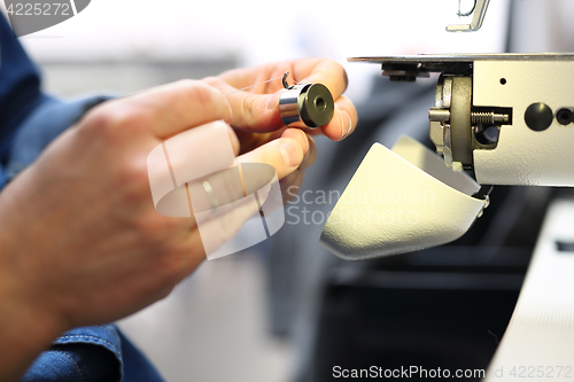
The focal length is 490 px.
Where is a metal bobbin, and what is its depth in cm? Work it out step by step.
Position in the image: (305, 104)
Edge pixels: (279, 99), (334, 110)
Size in pixels = sqrt((334 - 279)^2 + (110 - 99)^2) = 56 px
Real size ≈ 2.4 cm
Depth = focal length * real size / size in pixels = 490 * 2.4 / 56 = 21.0 cm
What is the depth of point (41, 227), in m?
0.166
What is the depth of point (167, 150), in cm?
16.6
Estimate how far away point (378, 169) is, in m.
0.193
